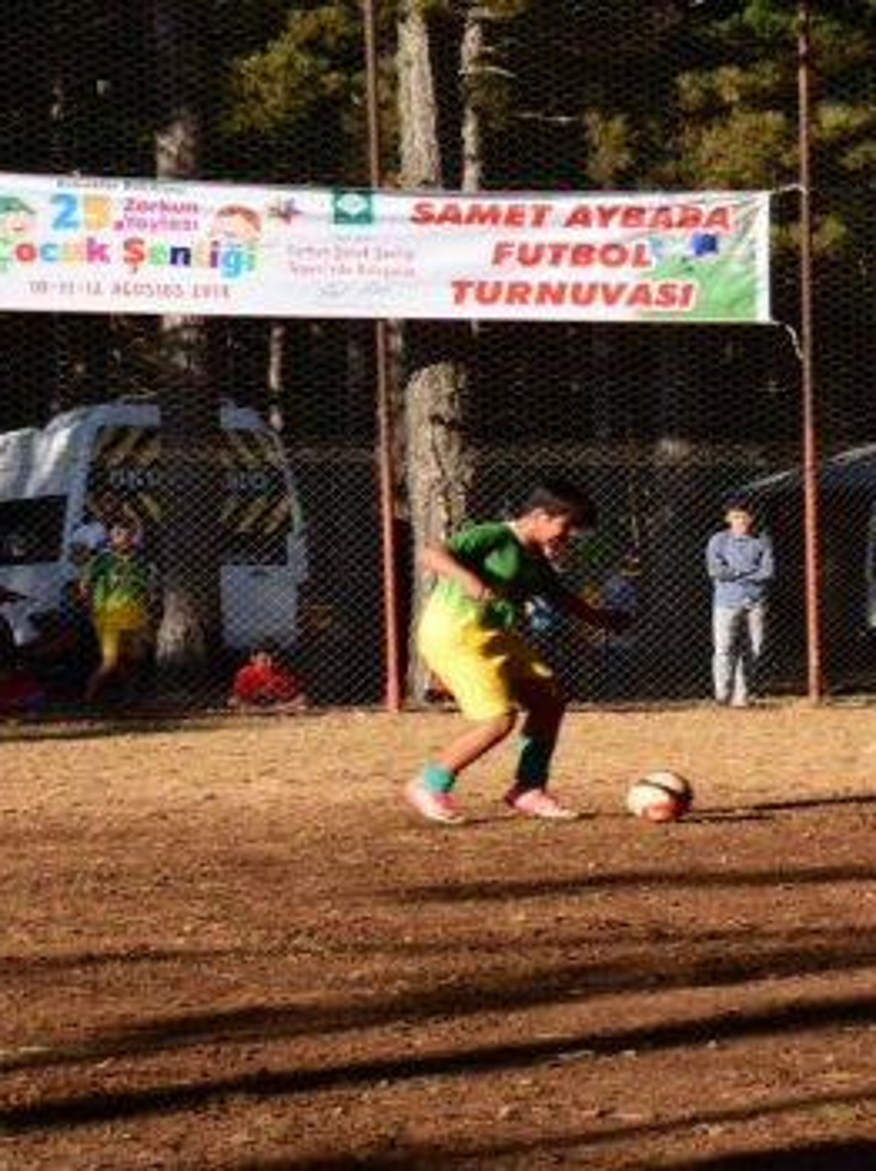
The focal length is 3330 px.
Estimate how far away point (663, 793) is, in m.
14.219
